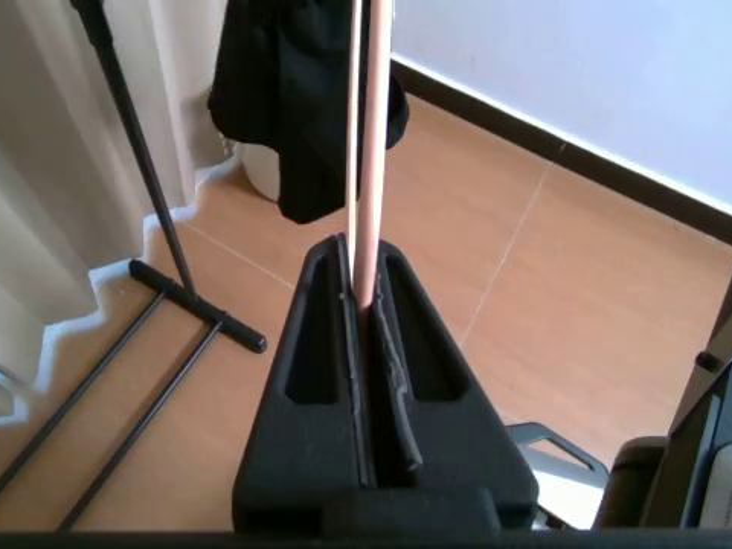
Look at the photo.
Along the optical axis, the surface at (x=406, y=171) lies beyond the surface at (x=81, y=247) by 45 cm.
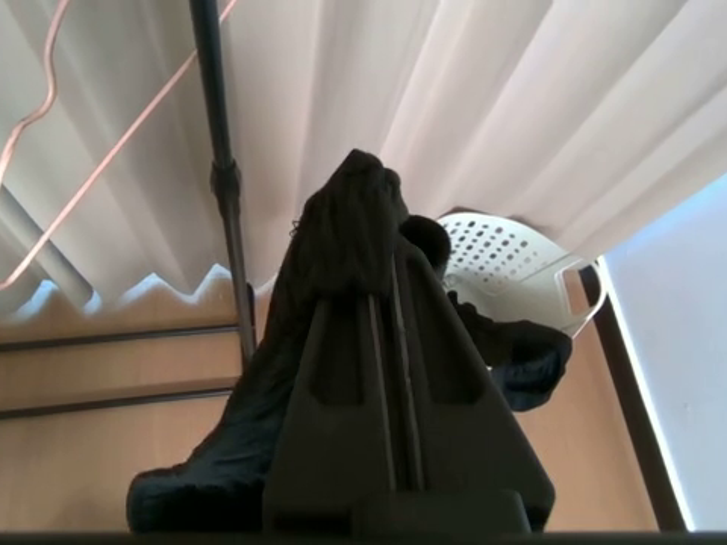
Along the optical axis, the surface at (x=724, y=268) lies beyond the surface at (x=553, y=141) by 21 cm.
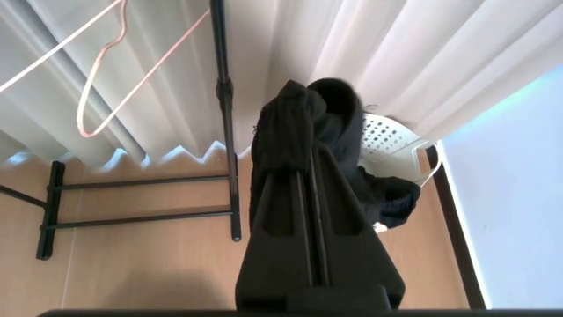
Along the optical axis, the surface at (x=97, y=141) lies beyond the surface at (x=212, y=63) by 32 cm.
